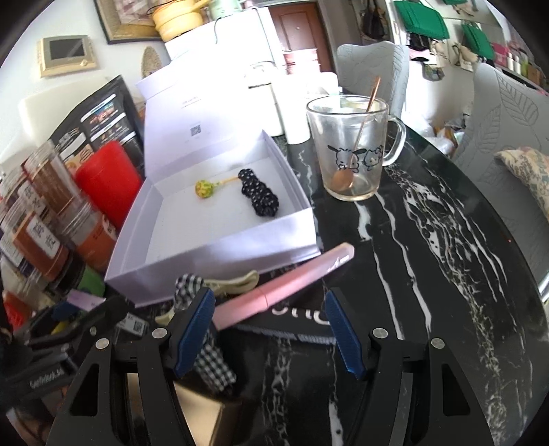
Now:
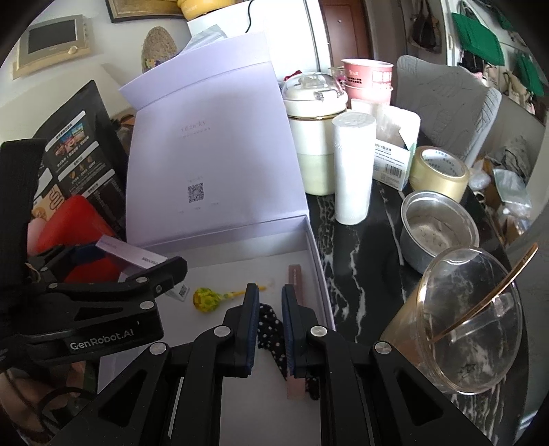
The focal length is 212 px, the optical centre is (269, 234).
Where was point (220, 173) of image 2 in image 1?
[210, 118]
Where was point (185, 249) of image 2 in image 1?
[189, 166]
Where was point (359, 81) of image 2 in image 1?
[294, 63]
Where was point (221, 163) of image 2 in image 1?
[211, 113]
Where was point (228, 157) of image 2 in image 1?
[215, 110]
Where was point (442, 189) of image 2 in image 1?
hidden
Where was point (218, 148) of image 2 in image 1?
[208, 107]
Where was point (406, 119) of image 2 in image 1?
[326, 77]
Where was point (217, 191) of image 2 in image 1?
[209, 127]
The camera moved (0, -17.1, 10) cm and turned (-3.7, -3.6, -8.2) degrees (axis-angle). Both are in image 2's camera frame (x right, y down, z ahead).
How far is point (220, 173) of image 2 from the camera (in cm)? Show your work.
In image 1: (210, 118)
Lens distortion: too large to triangulate
Depth: about 21.2 cm
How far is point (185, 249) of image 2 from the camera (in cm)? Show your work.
In image 1: (189, 166)
Lens distortion: too large to triangulate
Depth: about 22.8 cm
